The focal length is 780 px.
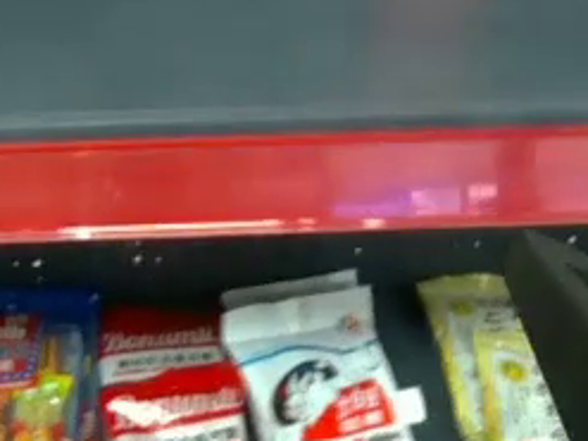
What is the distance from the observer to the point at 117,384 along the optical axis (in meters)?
0.652

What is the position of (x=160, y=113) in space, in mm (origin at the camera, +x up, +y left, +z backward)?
(43, 54, -312)

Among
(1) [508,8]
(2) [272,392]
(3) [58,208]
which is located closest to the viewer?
(3) [58,208]

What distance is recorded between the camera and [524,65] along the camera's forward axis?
0.366 metres

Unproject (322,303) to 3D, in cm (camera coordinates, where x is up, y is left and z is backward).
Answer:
(-7.6, -2.2, -71.8)

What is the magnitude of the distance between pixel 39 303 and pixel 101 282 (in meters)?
0.068

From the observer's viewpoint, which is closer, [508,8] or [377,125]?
[377,125]

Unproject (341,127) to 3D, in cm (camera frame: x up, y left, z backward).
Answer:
(3.6, -1.7, -32.2)

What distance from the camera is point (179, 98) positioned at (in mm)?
322

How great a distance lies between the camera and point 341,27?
382 millimetres

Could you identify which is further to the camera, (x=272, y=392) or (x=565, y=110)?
(x=272, y=392)

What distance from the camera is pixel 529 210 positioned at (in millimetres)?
344

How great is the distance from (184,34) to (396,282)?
505mm

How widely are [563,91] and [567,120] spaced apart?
0.017 meters

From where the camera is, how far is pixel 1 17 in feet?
1.212

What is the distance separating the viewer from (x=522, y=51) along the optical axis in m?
0.376

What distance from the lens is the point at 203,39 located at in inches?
14.37

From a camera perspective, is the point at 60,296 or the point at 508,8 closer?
the point at 508,8

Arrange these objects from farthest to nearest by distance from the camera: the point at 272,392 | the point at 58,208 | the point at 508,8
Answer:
the point at 272,392, the point at 508,8, the point at 58,208

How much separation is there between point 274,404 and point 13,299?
26.6cm

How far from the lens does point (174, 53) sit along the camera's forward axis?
0.353 m

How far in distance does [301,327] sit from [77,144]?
431 millimetres

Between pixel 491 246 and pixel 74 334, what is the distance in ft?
1.395
